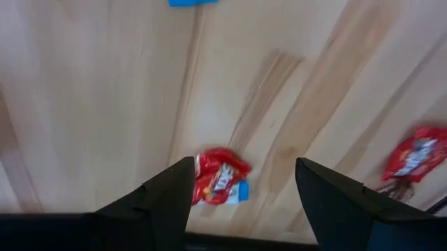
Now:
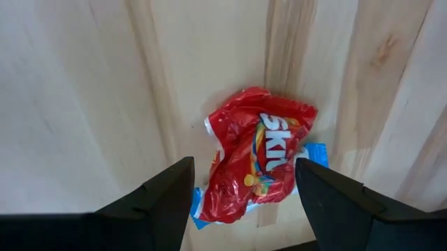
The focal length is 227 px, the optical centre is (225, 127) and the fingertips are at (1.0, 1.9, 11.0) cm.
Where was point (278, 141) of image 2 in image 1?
[225, 178]
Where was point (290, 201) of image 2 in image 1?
[223, 207]
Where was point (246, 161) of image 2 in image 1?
[208, 181]
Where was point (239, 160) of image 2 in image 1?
[204, 179]
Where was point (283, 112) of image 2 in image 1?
[234, 164]
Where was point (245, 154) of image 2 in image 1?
[208, 177]
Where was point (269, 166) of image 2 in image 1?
[216, 187]
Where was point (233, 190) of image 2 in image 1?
[196, 192]
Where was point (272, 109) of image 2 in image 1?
[229, 161]
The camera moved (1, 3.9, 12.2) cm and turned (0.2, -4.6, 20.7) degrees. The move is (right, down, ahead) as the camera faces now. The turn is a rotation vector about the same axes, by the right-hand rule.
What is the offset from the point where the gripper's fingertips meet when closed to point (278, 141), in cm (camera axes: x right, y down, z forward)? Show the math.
Same point in image 1: (225, 178)
Lens distortion: small
Without the rotation = (225, 178) rotated by (-0.2, 4.6, -20.7) degrees = (261, 173)
Parallax in y = 173 − 141 = 32 px
Pixels from centre = 173 − 127 = 46 px
Depth = (focal length × move down − pixels from centre × move ahead) / parallax = (227 × 3.9 − 46 × 12.2) / 32 = (885.3 − 561.2) / 32 = 324.1 / 32 = 10.1 cm
Right of the camera = (x − centre x) × depth / focal length = (278 − 225) × 10.1 / 227 = 2.4 cm
Down from the camera = (y − centre y) × depth / focal length = (141 − 127) × 10.1 / 227 = 0.6 cm
Offset = (right, down, depth) − fingertips = (2.4, 0.6, 10.1) − (1.0, 1.9, 11.0) = (1.4, -1.3, -0.9) cm
Between the fingers? maybe
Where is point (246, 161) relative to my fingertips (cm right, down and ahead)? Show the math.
Same point in image 1: (208, 181)
Lens distortion: small
Without the rotation = (208, 181) rotated by (-0.2, 4.6, -20.7) degrees = (246, 181)
Parallax in y = 181 − 161 = 20 px
Pixels from centre = 181 − 127 = 54 px
Depth = (focal length × move down − pixels from centre × move ahead) / parallax = (227 × 3.9 − 54 × 12.2) / 20 = (885.3 − 658.8) / 20 = 226.5 / 20 = 11.3 cm
Right of the camera = (x − centre x) × depth / focal length = (246 − 225) × 11.3 / 227 = 1.0 cm
Down from the camera = (y − centre y) × depth / focal length = (161 − 127) × 11.3 / 227 = 1.7 cm
Offset = (right, down, depth) − fingertips = (1.0, 1.7, 11.3) − (1.0, 1.9, 11.0) = (0.0, -0.2, 0.3) cm
Between the fingers? yes
